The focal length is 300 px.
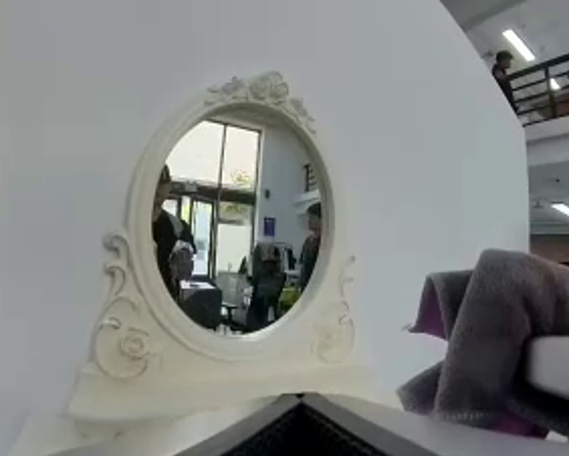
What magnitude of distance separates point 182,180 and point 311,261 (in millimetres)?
392

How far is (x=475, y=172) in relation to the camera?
1198mm

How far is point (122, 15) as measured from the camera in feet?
1.92

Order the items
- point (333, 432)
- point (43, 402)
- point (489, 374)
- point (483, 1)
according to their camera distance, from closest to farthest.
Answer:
point (333, 432), point (489, 374), point (43, 402), point (483, 1)

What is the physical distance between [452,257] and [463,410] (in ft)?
3.66

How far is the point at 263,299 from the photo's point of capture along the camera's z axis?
0.76 meters

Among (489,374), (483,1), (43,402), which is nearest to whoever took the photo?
(489,374)

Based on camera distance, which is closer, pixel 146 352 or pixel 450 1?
pixel 146 352

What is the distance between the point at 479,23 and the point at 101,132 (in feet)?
18.75

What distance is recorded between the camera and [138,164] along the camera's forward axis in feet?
2.01

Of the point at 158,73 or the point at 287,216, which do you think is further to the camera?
the point at 287,216

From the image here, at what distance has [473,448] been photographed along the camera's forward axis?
5.9 centimetres

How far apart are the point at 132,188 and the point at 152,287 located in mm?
208

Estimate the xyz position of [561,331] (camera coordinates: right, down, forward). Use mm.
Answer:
(137, 49, 113)

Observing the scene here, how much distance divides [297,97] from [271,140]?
0.432ft

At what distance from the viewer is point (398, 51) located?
0.98 metres

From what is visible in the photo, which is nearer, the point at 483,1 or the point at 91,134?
the point at 91,134

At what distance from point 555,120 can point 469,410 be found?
13.263ft

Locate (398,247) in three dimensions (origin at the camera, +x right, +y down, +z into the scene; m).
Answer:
(0.360, 0.058, 0.927)

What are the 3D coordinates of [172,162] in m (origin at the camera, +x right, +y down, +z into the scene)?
(-0.250, -0.148, 0.663)

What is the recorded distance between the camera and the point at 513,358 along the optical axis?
11.9cm

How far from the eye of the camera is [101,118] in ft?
1.90

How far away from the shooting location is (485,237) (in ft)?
4.01
